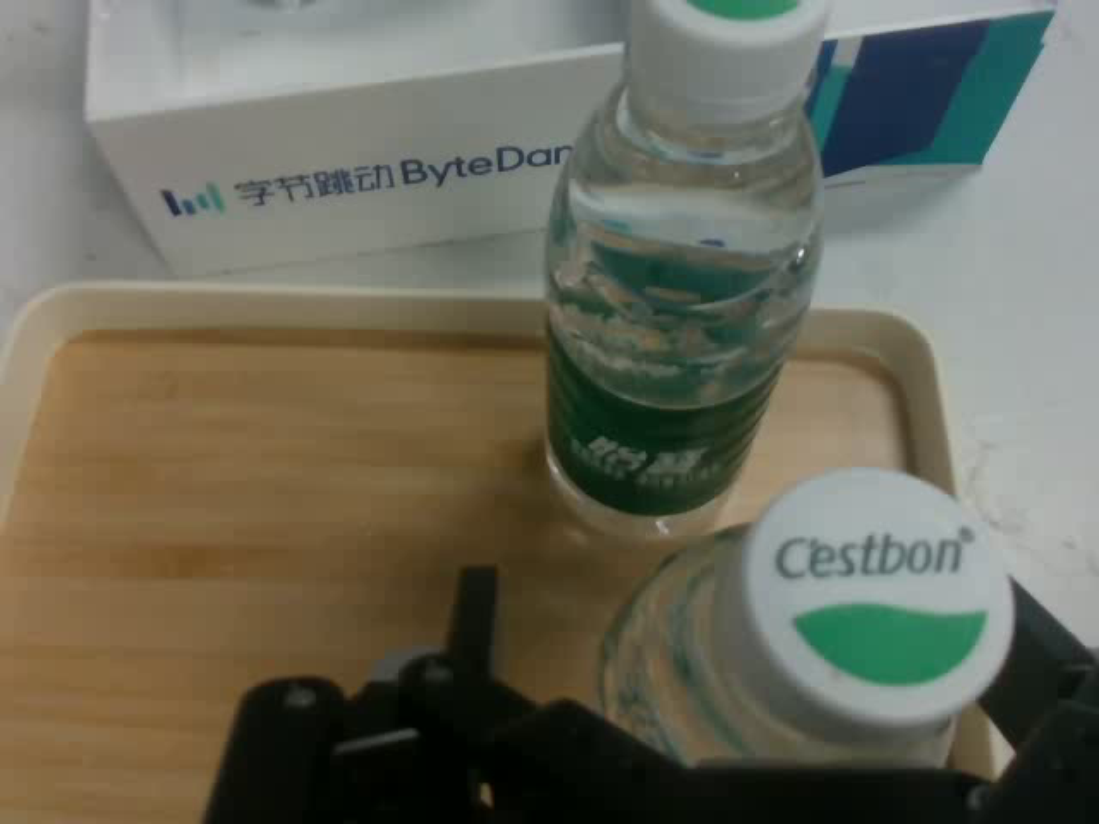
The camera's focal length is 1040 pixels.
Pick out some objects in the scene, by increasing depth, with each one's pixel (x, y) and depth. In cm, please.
1. white cardboard box: [241, 134]; 31.6 cm
2. wooden tray: [208, 495]; 33.1 cm

